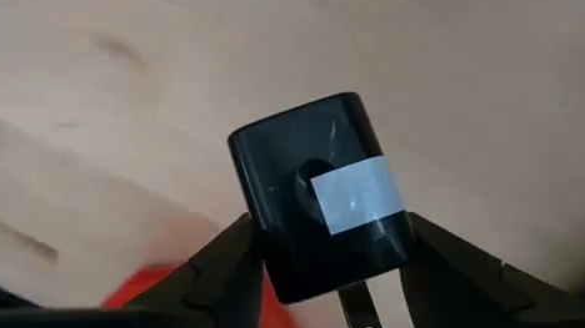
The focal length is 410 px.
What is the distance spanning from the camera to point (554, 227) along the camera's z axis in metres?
0.167

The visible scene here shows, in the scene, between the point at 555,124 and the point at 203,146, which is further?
the point at 203,146

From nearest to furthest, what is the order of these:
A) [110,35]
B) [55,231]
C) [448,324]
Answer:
[448,324] < [110,35] < [55,231]

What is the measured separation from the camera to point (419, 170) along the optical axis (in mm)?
167

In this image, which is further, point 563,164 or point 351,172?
point 563,164

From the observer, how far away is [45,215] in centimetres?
24.9

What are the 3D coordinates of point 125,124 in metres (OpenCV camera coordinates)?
(-0.079, -0.019, 0.190)

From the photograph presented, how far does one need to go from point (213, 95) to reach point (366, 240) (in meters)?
0.108

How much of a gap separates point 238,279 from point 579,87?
13.1 centimetres

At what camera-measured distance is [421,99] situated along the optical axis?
149mm

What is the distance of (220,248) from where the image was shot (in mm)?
81

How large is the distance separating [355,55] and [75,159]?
0.157 meters

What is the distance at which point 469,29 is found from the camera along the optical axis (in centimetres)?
13.1

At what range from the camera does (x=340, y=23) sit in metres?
0.140

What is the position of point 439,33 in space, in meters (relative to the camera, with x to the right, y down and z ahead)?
(0.049, -0.044, 0.134)

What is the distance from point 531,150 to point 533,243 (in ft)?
0.159

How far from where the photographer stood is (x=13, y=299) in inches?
12.88

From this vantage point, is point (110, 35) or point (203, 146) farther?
point (203, 146)

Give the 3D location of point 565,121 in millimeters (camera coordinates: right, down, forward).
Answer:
(96, -15, 141)

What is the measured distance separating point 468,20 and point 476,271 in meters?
0.092

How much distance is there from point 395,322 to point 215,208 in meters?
0.119

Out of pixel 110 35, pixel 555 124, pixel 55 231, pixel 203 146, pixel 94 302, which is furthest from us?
pixel 94 302

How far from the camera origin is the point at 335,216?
3.29 inches
